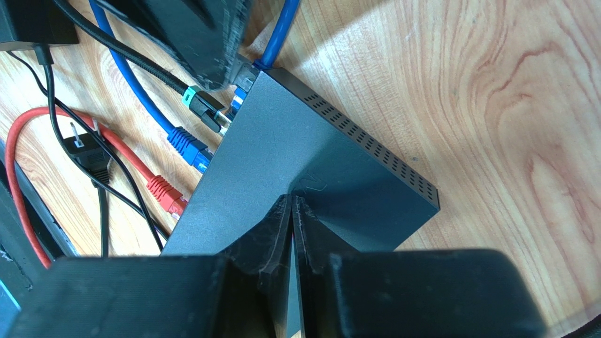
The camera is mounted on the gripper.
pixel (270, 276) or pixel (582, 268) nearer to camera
pixel (270, 276)
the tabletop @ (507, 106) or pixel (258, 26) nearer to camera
tabletop @ (507, 106)
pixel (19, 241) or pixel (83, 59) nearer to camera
pixel (83, 59)
